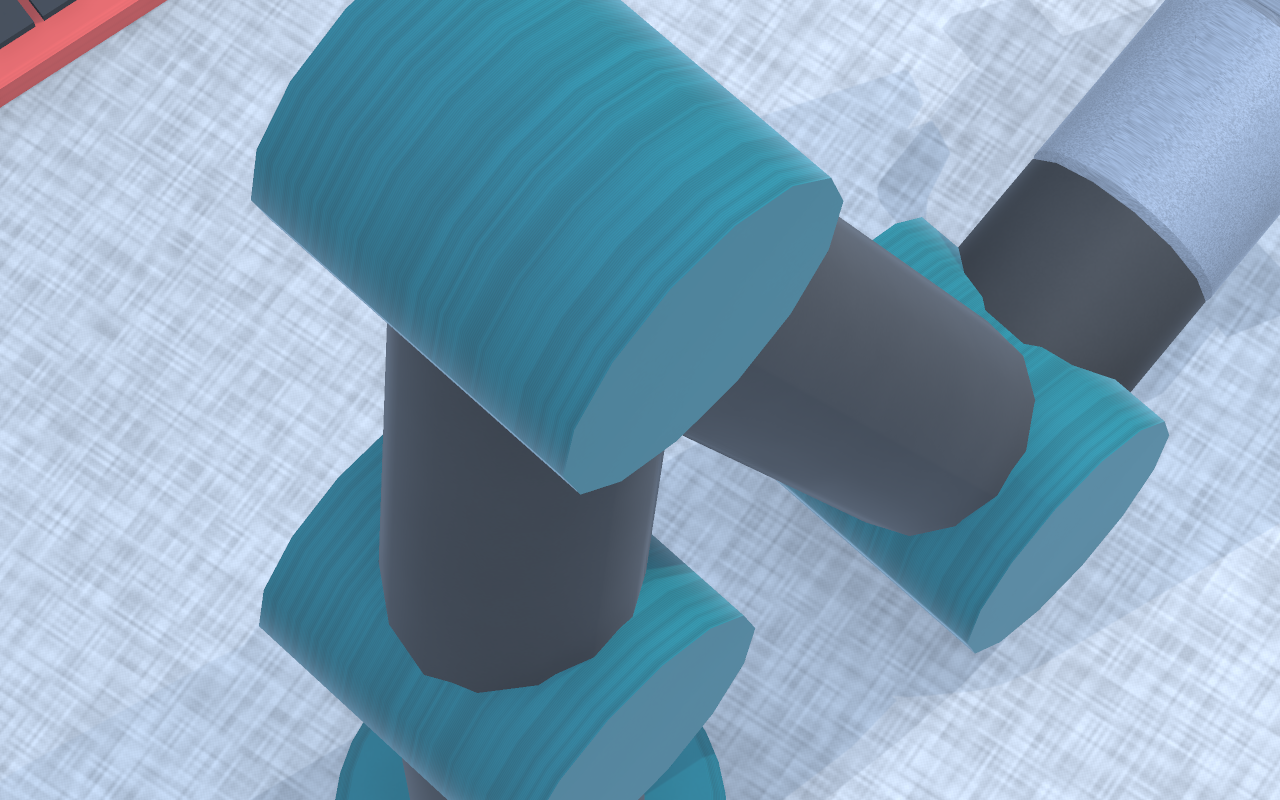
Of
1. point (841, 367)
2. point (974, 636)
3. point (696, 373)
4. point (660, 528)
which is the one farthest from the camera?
point (660, 528)

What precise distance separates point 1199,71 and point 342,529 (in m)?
0.289

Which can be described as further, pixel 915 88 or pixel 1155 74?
pixel 915 88

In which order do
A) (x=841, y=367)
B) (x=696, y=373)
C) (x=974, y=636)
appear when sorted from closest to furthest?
1. (x=696, y=373)
2. (x=841, y=367)
3. (x=974, y=636)

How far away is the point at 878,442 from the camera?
3.584 ft

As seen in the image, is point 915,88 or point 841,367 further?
point 915,88

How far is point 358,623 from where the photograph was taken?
3.529ft

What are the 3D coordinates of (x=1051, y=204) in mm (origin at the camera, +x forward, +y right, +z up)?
(1230, 107, 51)

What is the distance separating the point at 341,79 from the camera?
89.7cm

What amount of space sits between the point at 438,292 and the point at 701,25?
0.475m

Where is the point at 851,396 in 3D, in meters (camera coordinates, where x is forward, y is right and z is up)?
(1.053, 0.047, 0.001)

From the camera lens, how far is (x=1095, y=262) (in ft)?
4.009

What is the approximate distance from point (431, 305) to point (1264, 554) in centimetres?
45.3

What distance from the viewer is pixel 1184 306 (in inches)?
48.73

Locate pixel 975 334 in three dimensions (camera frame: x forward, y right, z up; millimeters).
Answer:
(1156, 82, 16)

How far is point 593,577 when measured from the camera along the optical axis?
1.018m

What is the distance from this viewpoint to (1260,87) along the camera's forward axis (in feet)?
4.045

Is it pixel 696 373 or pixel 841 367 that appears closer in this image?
pixel 696 373

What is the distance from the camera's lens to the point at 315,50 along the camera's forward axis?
0.899 metres

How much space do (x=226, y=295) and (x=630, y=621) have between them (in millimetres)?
300

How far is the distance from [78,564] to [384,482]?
11.39 inches

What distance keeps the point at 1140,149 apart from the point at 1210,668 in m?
0.149

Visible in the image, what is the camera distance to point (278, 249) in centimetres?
133.5
